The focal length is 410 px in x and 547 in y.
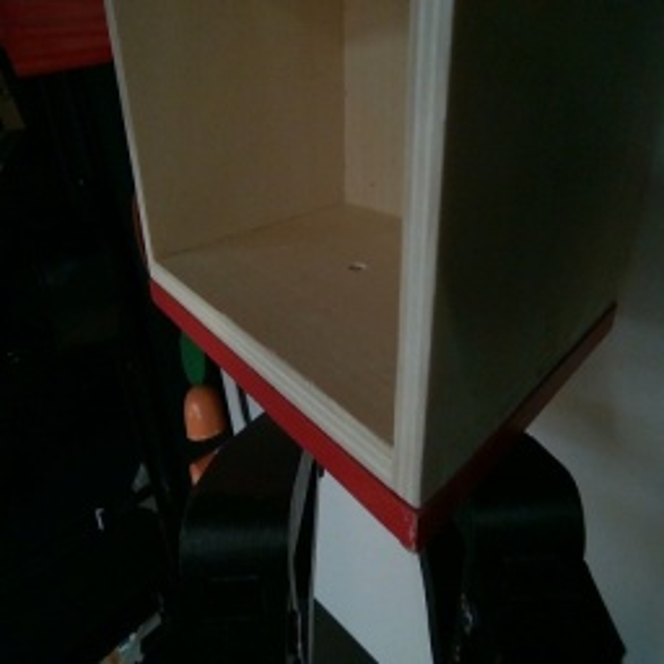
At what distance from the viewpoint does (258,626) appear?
0.067 m

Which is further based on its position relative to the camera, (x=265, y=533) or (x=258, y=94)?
(x=258, y=94)

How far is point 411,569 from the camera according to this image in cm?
25.7

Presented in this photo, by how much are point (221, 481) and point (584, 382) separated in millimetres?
133

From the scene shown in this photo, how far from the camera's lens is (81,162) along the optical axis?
0.585 metres

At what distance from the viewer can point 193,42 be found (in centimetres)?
13.2

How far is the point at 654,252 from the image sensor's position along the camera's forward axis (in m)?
0.122

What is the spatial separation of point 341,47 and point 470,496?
0.506 ft

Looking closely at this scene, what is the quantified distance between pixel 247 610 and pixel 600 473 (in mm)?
141

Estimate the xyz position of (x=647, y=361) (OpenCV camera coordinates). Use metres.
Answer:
(0.102, 0.007, 0.130)

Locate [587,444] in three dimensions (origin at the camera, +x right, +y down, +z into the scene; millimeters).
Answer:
(97, 31, 152)

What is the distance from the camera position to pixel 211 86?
0.458 feet

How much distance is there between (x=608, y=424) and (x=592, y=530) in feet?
0.119

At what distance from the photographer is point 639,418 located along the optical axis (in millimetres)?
136

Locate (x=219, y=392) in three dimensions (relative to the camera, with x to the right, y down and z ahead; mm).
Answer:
(-122, 48, 443)

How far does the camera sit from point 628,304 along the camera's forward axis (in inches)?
5.15

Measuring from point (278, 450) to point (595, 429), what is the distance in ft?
0.405

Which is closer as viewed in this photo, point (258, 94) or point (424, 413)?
point (424, 413)

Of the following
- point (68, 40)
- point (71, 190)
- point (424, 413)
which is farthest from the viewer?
point (71, 190)

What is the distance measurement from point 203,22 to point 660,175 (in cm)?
14.4

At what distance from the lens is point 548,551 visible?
7.1 cm

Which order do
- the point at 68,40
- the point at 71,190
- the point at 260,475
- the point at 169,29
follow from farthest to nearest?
the point at 71,190 > the point at 68,40 > the point at 169,29 > the point at 260,475

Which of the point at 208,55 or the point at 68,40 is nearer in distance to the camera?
the point at 208,55
